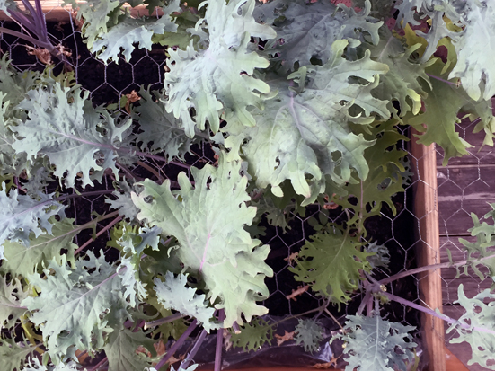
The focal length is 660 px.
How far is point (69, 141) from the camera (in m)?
0.904
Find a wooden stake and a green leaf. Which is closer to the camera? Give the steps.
Wooden stake: at (428, 254), depth ≈ 116.6 cm
Green leaf: at (213, 234), depth ≈ 79.3 cm
Compare the depths: 79.3 < 116.6
Closer to the camera: green leaf
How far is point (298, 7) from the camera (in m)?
0.836
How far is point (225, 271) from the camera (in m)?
0.793
